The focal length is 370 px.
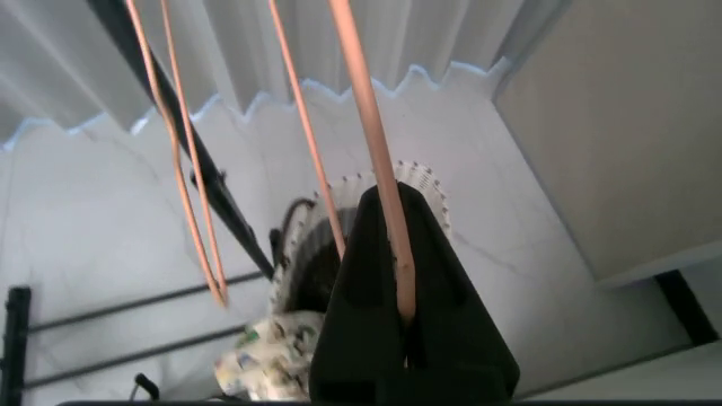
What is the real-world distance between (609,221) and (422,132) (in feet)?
2.187

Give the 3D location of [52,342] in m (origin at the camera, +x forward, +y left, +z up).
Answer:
(0.990, 0.841, -0.378)

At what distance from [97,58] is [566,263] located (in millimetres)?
1580

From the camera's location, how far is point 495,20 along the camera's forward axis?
128.6 centimetres

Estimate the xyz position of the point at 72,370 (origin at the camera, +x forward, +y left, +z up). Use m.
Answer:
(0.967, 0.766, -0.445)

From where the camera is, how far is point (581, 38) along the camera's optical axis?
1.049m

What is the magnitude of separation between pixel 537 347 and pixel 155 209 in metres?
1.259

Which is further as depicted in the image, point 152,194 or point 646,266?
point 152,194

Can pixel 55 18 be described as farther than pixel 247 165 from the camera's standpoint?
No

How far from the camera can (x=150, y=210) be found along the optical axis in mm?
1166

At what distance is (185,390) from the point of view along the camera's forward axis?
3.188 ft

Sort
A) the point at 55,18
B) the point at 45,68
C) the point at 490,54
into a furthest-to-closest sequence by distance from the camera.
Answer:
the point at 490,54 > the point at 45,68 > the point at 55,18

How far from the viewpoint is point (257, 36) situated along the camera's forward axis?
3.650 ft

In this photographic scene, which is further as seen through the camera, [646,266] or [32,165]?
[32,165]

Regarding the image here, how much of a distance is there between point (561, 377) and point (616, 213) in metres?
0.503

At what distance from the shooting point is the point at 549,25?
1169 millimetres

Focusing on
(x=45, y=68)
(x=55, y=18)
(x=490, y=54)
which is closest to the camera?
(x=55, y=18)

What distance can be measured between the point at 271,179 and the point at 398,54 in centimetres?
61.0

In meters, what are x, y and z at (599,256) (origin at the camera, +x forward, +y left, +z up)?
(1.140, -0.757, -0.164)

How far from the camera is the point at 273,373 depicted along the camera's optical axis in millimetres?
600

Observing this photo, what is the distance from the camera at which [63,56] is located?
3.335 feet

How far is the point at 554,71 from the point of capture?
3.811 feet

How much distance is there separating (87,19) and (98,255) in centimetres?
66.6
